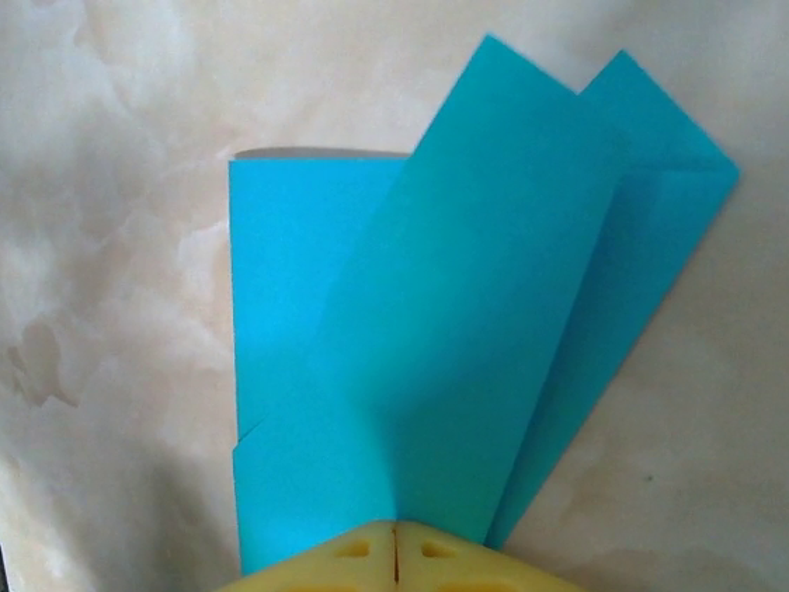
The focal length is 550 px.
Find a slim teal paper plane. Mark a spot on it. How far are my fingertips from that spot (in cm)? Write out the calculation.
Where the fingertips would meet: at (394, 551), depth: about 9.3 cm
Slim teal paper plane: at (441, 305), depth: about 7.8 cm
Ahead = object depth - fingertip depth = 7.8 - 9.3 = -1.5 cm
Right of the fingertips: about 0.7 cm
Down from the fingertips: about -4.1 cm
Distance = sqrt(ahead^2 + right^2 + down^2) = sqrt((-1.5)^2 + 0.7^2 + (-4.1)^2) = 4.4 cm
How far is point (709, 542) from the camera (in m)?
0.065
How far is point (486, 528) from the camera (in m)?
0.082
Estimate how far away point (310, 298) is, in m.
0.093
